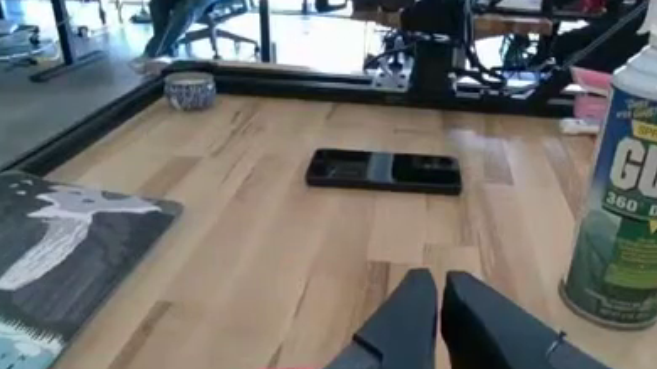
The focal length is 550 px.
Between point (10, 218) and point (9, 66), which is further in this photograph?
point (9, 66)

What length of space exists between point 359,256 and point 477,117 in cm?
35.5

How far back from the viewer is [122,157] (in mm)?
588

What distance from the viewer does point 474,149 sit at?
604 mm

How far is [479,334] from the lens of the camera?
7.6 centimetres

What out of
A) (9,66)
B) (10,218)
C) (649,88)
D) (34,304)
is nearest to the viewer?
(649,88)

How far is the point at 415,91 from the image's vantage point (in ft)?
2.413

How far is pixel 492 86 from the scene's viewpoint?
734 mm

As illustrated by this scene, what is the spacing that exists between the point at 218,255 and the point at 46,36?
469.2 centimetres

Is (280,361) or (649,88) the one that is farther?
(280,361)

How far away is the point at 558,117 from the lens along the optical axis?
693 mm

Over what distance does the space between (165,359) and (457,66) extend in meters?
0.550

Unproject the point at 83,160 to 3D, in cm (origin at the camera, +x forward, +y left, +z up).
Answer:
(58.0, 24.3, 2.3)

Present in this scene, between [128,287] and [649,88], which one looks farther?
[128,287]

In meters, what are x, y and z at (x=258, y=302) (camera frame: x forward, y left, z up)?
(0.374, 0.046, -0.080)

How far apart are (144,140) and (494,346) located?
0.602 metres

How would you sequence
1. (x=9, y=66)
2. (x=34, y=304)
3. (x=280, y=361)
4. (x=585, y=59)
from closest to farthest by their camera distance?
(x=280, y=361) < (x=34, y=304) < (x=585, y=59) < (x=9, y=66)

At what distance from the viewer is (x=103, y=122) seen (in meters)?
0.653

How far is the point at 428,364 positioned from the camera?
6.6 cm

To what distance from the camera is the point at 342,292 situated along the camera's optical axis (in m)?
0.380

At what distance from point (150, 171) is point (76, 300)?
0.667ft

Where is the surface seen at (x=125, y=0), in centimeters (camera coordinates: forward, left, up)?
(434.6, 150.5, 137.8)

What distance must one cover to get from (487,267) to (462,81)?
40.4 cm
